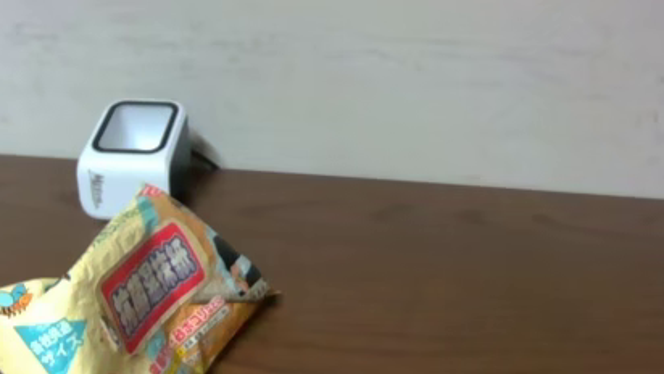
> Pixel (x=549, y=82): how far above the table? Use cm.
11.8
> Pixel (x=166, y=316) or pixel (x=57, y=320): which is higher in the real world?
pixel (x=57, y=320)
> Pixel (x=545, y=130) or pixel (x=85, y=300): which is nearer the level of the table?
pixel (x=545, y=130)
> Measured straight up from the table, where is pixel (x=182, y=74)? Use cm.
10.8
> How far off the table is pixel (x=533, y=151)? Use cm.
4.2
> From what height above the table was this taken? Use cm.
24.3
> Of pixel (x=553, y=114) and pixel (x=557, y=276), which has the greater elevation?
pixel (x=553, y=114)
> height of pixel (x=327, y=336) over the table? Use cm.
0.0
